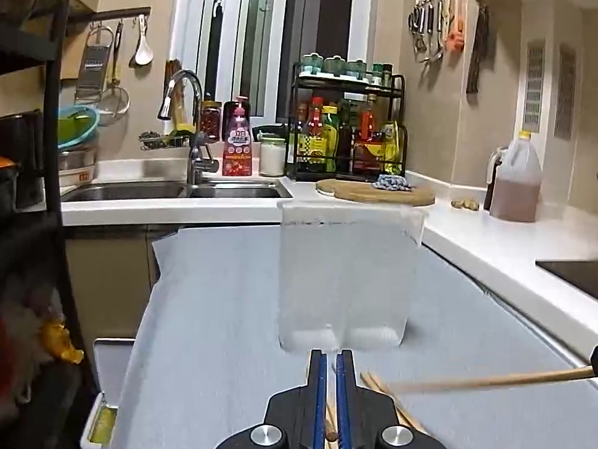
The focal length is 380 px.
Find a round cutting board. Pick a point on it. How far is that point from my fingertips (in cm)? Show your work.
Where the fingertips would meet: pixel (332, 365), depth: about 13.1 cm
Round cutting board: pixel (354, 191), depth: about 100.1 cm
Ahead = object depth - fingertip depth = 100.1 - 13.1 = 87.0 cm
Right of the fingertips: about 5.6 cm
Down from the fingertips: about -23.4 cm
Distance = sqrt(ahead^2 + right^2 + down^2) = sqrt(87.0^2 + 5.6^2 + (-23.4)^2) = 90.3 cm
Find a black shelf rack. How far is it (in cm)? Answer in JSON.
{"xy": [319, 85], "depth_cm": 120.0}
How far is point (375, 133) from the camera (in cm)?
125.4
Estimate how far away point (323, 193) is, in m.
1.03
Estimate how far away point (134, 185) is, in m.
1.12
